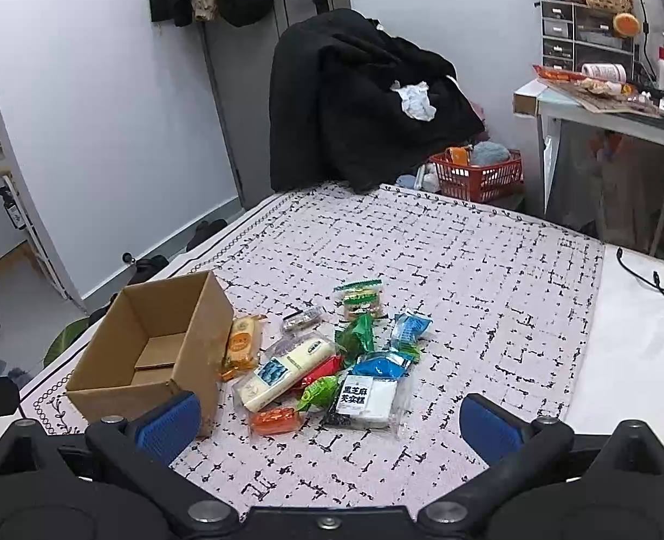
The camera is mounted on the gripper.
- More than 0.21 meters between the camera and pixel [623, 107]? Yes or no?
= yes
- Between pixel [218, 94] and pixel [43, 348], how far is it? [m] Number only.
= 1.31
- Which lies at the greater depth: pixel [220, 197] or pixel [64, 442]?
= pixel [220, 197]
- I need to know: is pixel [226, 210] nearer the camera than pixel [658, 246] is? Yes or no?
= no
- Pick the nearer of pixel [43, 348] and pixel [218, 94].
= pixel [43, 348]
